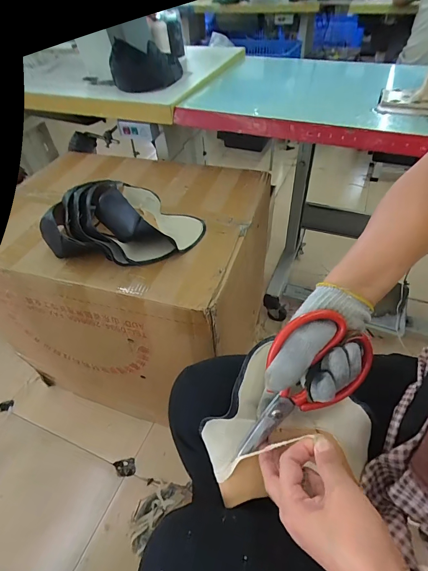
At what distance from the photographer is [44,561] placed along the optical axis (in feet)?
2.675

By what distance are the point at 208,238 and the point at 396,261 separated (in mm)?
404

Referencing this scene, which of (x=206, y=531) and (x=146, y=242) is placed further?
(x=146, y=242)

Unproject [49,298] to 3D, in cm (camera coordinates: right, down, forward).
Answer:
(-33.1, 2.6, 65.7)

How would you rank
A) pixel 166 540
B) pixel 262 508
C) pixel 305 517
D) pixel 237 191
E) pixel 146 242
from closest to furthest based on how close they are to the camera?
1. pixel 305 517
2. pixel 166 540
3. pixel 262 508
4. pixel 146 242
5. pixel 237 191

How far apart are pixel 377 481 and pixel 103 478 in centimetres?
83.7

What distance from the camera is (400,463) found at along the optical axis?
1.077 ft

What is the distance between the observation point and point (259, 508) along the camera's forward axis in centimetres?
32.3

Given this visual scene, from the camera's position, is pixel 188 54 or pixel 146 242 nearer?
pixel 146 242

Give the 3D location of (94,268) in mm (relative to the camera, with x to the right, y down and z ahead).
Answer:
(-228, -33, 623)

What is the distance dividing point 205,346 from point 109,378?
33.6 centimetres

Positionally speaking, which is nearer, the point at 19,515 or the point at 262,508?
the point at 262,508

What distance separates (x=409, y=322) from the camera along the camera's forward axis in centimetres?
113.9

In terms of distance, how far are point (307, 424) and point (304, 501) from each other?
0.356 ft

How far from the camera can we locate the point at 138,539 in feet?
2.221

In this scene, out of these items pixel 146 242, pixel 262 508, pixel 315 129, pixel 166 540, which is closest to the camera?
pixel 166 540

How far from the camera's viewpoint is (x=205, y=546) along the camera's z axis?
28.1cm

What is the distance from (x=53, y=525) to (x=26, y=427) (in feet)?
0.999

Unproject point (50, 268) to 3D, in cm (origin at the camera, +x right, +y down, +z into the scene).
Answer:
(-31.4, -3.3, 62.6)

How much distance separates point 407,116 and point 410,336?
0.725m

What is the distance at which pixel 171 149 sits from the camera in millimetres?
1302

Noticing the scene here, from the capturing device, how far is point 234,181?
2.761ft

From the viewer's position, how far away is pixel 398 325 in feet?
3.622
